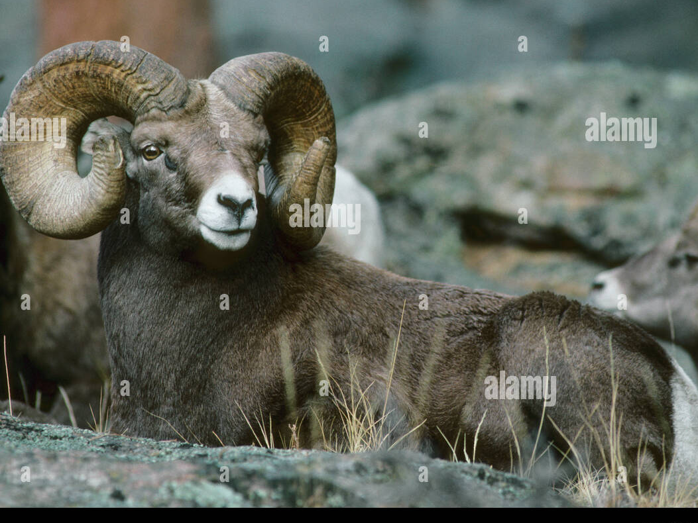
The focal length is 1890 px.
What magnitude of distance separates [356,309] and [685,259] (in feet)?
16.2

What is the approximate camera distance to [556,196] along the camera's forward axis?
22153 mm

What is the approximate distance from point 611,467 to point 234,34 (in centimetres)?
2759

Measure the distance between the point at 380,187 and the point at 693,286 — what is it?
8784 mm

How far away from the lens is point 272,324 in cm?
1020

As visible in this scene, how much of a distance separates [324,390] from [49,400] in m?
4.74

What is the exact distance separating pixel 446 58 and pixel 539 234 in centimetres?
1502

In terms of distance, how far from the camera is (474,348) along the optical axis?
33.9 ft

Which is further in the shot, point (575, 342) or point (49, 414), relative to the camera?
point (49, 414)

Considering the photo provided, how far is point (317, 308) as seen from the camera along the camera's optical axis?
1039 centimetres

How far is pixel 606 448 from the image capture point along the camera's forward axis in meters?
9.77

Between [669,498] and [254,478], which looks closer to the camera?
[254,478]

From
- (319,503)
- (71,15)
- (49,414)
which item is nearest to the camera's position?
(319,503)

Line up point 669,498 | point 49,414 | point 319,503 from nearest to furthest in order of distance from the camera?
point 319,503 < point 669,498 < point 49,414

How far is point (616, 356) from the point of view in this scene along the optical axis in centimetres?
1008

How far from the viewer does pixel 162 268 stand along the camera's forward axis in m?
10.2

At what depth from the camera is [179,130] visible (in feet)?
32.5

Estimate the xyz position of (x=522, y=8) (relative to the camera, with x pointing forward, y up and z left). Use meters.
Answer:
(35.60, 4.78, -3.26)

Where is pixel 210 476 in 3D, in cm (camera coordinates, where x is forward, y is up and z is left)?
(752, -86, 55)

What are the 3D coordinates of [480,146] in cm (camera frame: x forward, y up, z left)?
(2314, 141, -162)

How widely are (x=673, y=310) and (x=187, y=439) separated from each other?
5.78 m

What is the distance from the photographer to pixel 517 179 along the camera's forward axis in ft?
74.1
